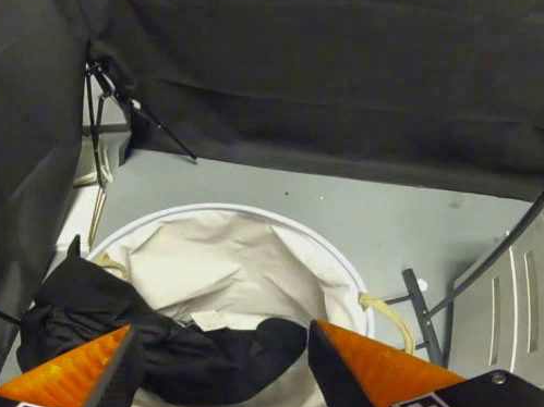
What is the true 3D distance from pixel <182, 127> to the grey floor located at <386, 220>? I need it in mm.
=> 692
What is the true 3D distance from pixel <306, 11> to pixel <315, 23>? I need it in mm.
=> 39
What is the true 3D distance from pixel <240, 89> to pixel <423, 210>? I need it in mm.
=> 660
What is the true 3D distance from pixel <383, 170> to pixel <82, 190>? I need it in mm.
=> 980
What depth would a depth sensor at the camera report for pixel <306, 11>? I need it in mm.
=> 694
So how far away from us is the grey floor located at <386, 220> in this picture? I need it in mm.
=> 961
